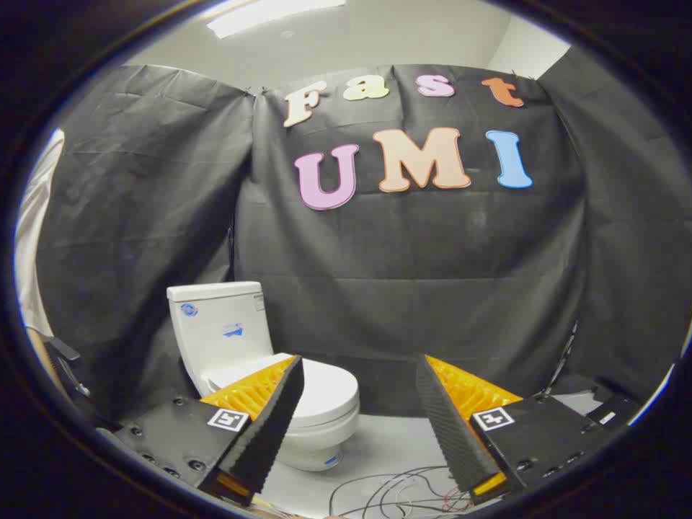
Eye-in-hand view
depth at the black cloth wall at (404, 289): 81.6 centimetres
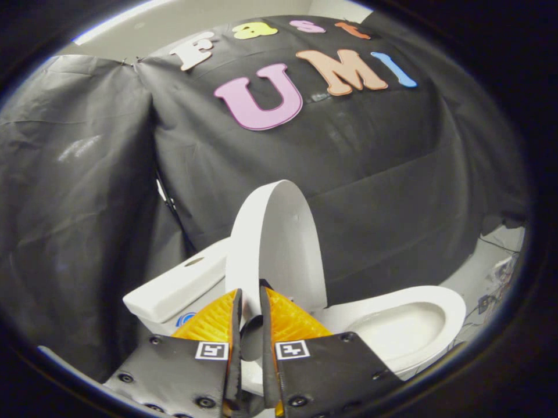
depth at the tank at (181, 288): 20.1 centimetres
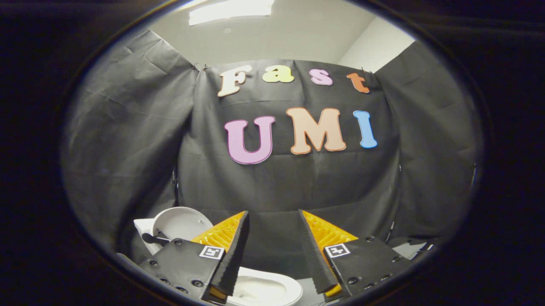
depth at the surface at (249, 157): 72.6 centimetres
